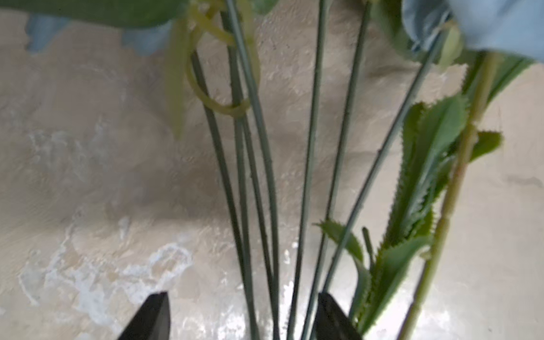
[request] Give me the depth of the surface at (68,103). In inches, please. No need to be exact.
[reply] About 5 inches from the camera.
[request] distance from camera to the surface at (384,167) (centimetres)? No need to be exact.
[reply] About 14 centimetres.
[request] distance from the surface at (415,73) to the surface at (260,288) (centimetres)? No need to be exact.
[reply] Around 10 centimetres.
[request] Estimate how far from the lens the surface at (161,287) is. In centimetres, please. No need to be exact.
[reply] Its depth is about 13 centimetres.
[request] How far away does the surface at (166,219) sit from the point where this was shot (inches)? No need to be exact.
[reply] Depth: 5 inches.
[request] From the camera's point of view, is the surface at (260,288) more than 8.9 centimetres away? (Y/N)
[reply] Y.
